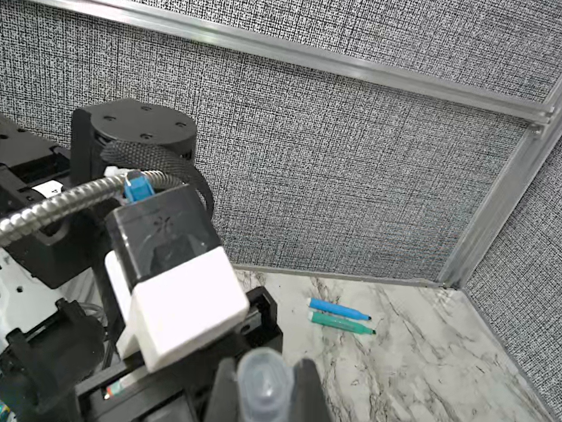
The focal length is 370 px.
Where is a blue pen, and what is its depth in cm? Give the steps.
Position in the image: (320, 305)
Opposite edges: (307, 301), (369, 318)
Size in pixels = √((369 - 307)² + (318 - 301)²) = 64 px
True size ≈ 11.9 cm
Distance from the camera = focal length × true size / size in pixels = 370 × 11.9 / 64 = 68.8 cm
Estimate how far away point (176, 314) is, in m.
0.110
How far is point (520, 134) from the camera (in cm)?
73.8
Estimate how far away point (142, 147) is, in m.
0.185
